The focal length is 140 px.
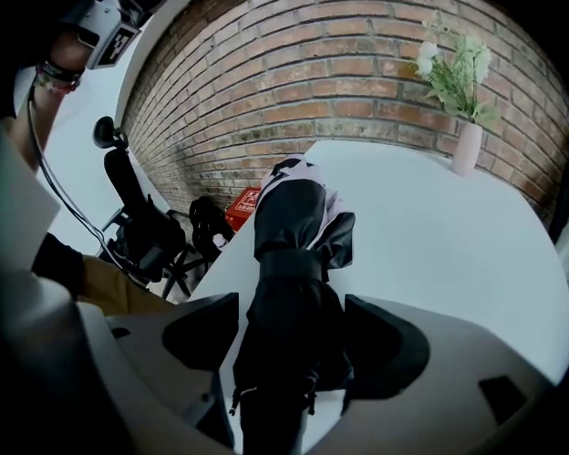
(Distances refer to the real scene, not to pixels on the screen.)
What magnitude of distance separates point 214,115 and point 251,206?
0.440 metres

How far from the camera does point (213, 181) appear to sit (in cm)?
81.1

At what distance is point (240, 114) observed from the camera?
1.393 feet

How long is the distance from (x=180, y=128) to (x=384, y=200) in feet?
3.266

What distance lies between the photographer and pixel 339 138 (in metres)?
0.363

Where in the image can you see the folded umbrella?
(290, 222)

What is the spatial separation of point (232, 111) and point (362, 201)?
1.867ft

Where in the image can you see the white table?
[431, 238]

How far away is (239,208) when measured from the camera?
23.58 inches

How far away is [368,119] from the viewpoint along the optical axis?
0.938 feet

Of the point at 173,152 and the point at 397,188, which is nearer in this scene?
the point at 397,188

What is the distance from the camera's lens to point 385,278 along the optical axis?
11.3 centimetres

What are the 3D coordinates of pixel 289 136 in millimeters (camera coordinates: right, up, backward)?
(16, 317, -427)

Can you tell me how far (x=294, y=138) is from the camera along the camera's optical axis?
42.5cm

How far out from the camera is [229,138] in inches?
20.67

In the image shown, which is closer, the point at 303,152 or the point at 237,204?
the point at 303,152

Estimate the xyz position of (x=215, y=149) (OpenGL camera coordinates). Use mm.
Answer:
(-350, 396, -601)

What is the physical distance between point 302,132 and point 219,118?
37.5 centimetres

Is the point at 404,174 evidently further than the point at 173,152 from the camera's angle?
No
